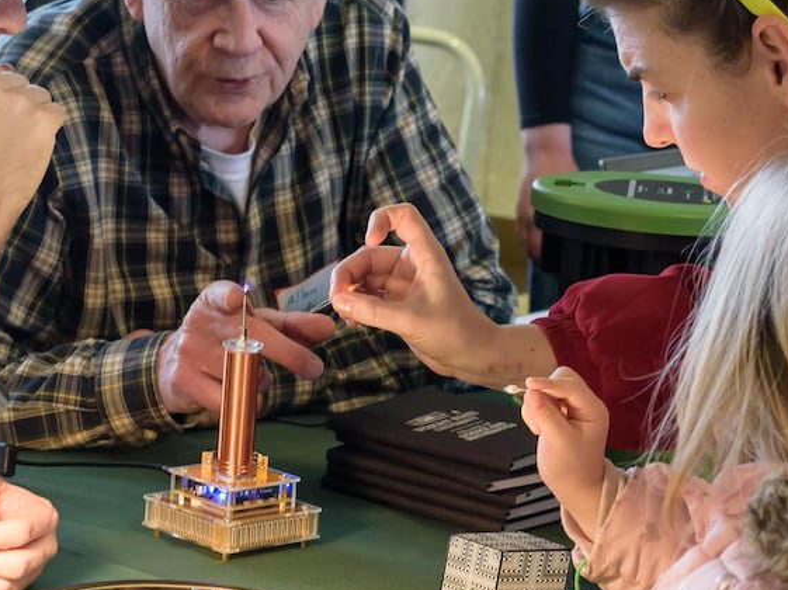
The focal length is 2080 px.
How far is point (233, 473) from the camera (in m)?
1.965
